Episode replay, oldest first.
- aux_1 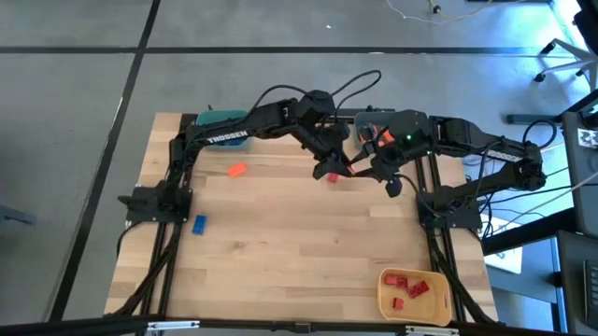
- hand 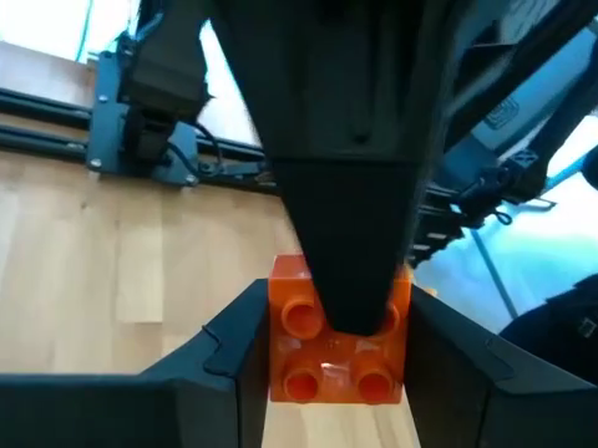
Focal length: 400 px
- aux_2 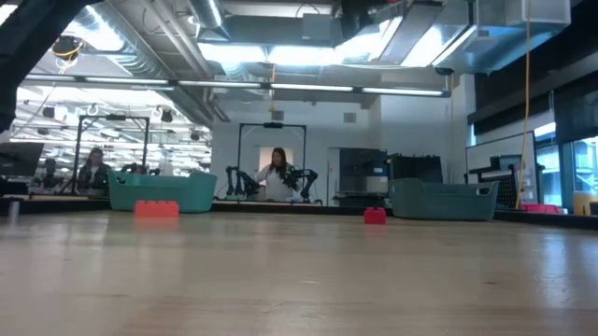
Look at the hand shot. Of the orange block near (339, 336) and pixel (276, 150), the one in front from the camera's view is pixel (276, 150).
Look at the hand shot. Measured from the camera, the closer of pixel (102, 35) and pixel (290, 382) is pixel (290, 382).
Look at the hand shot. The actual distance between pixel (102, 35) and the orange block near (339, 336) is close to 0.686m.
